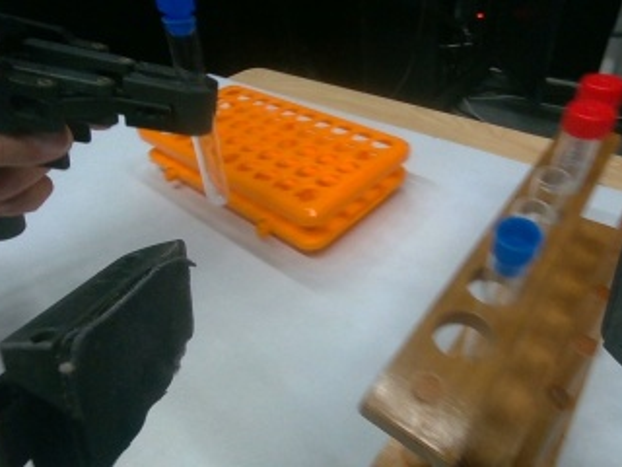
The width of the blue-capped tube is 15 millimetres.
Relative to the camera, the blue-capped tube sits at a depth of 148 millimetres.
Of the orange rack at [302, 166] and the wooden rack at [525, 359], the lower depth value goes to the wooden rack.
